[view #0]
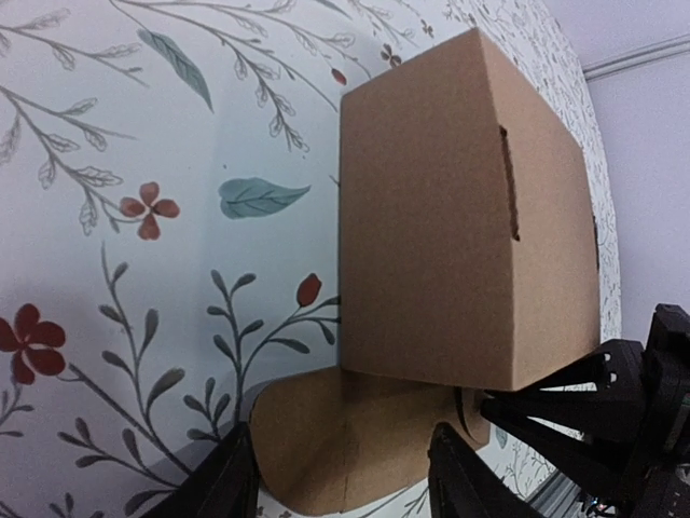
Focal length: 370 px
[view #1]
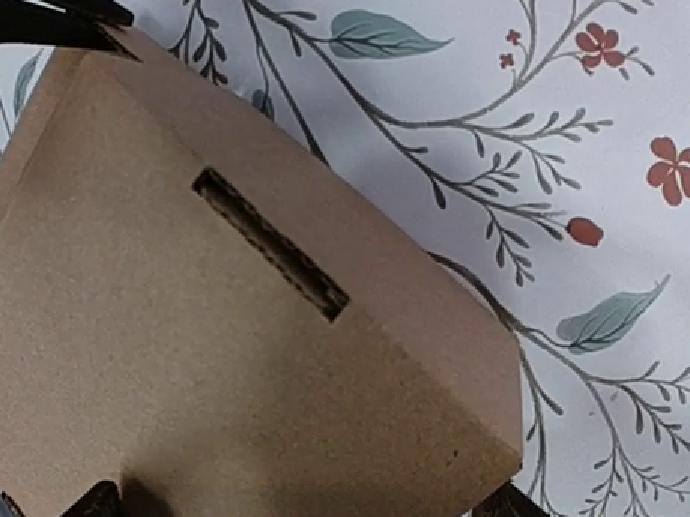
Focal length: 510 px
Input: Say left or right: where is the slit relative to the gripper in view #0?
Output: right
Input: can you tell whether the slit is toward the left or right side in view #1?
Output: left
